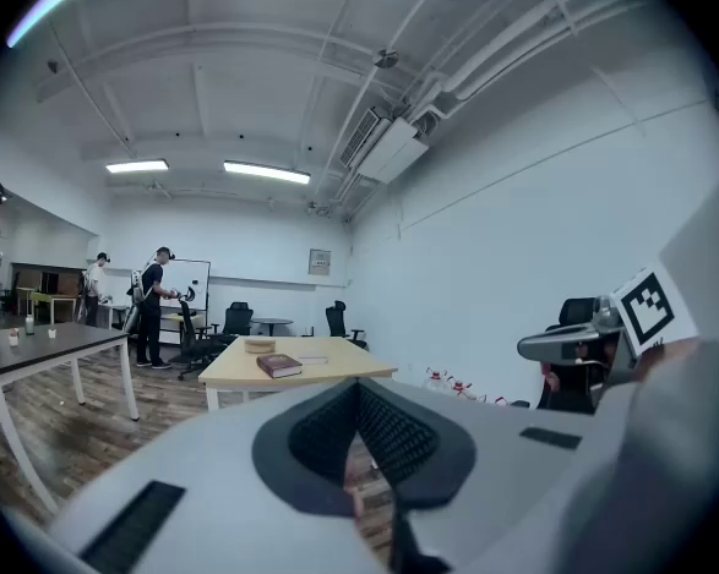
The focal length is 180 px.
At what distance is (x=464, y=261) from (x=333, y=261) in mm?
2803

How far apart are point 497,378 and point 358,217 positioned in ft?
11.66

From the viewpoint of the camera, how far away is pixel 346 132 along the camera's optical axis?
205.4cm

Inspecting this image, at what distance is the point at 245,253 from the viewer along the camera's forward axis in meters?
3.16

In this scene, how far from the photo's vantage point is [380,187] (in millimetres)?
2995

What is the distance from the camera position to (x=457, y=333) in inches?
61.82

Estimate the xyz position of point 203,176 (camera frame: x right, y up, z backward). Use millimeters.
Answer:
(-2793, 2012, -2414)

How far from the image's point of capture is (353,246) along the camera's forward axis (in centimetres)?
389.1

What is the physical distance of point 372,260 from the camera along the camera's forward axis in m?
3.10

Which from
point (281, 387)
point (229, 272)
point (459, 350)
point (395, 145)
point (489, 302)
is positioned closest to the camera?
point (281, 387)

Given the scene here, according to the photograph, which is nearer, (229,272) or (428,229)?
(428,229)

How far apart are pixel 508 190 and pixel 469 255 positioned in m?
0.64

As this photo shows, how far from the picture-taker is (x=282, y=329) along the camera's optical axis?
3.44 meters

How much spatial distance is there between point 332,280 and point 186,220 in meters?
3.24

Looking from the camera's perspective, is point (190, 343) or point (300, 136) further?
point (300, 136)

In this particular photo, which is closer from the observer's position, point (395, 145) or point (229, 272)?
point (395, 145)

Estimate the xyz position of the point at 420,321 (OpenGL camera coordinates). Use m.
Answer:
(0.689, -0.386, -2.009)

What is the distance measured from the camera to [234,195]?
2.92m

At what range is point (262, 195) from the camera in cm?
304.8

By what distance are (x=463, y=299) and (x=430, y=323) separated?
471mm

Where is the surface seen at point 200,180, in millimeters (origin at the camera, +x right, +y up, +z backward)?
(-2944, 2003, -2474)

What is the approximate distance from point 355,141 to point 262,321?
294.8 centimetres

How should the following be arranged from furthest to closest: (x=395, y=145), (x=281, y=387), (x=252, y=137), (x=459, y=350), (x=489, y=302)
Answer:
(x=252, y=137)
(x=395, y=145)
(x=459, y=350)
(x=489, y=302)
(x=281, y=387)
